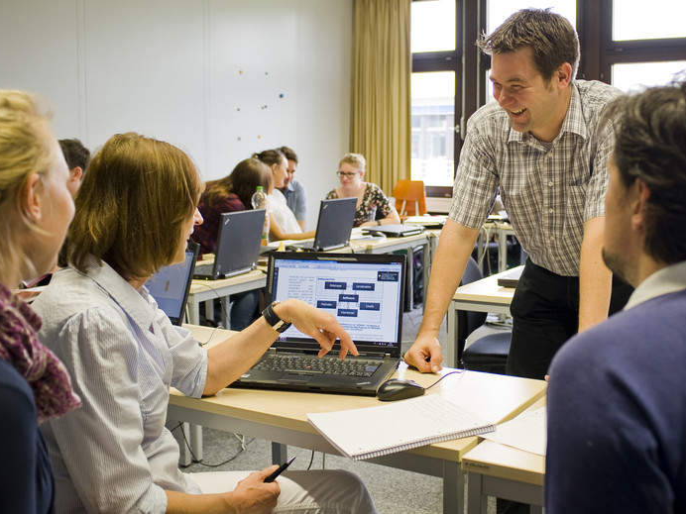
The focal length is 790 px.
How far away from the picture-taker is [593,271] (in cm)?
178

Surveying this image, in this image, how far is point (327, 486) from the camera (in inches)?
67.4

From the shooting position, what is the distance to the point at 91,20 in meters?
5.62

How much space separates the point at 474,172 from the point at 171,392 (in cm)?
99

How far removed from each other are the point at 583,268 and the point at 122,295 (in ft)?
3.33

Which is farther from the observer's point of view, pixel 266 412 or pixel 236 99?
pixel 236 99

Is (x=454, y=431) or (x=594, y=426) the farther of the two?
(x=454, y=431)

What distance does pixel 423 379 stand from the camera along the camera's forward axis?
187 centimetres

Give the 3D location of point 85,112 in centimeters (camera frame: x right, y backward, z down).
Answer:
(-176, -553, -99)

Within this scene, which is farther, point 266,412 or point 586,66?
point 586,66

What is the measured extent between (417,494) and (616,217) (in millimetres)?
2190

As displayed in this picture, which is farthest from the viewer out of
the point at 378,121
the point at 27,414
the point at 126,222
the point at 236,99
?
the point at 378,121

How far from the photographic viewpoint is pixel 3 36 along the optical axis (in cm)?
497

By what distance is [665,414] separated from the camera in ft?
2.29

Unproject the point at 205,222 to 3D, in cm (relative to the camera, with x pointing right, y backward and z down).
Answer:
(-73, -429, -19)

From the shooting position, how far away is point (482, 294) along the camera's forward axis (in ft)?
10.5

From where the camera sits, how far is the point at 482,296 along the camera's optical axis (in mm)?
3162

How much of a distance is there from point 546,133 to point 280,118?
5.73 m

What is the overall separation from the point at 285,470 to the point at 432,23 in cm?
729

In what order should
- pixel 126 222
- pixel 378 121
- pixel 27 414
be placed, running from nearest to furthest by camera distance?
pixel 27 414
pixel 126 222
pixel 378 121

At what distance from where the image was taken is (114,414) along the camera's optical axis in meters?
1.30

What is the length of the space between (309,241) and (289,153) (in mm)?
1725

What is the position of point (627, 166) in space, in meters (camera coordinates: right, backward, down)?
(0.30, -0.82, -0.10)
